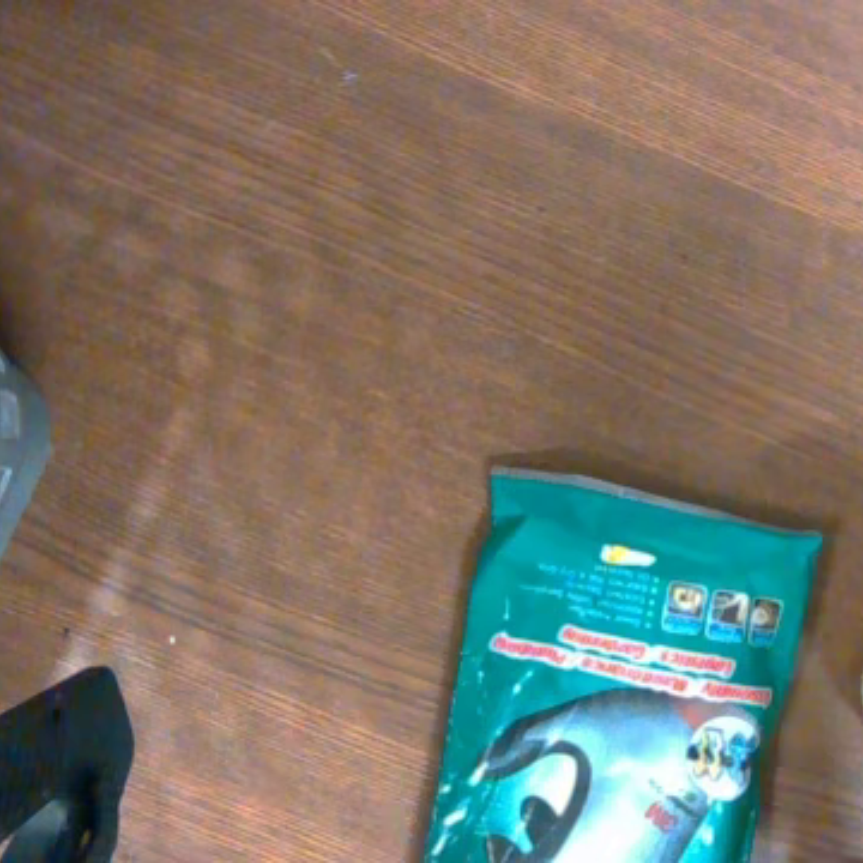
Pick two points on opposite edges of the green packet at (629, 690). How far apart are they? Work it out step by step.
True span ≈ 13.0 cm
Edges: (461, 660), (777, 718)
Apparent span = √((777 − 461)² + (718 − 660)²) = 321 px
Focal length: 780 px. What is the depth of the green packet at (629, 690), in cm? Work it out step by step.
Distance from the camera = focal length × true span ÷ apparent span = 780 × 13.0 ÷ 321 = 31.6 cm
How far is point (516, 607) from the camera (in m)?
0.317
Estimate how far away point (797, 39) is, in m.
0.363
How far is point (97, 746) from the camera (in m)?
0.089
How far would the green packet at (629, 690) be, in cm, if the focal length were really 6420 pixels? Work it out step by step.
Distance from the camera = focal length × true span ÷ apparent span = 6420 × 13.0 ÷ 321 = 260.0 cm
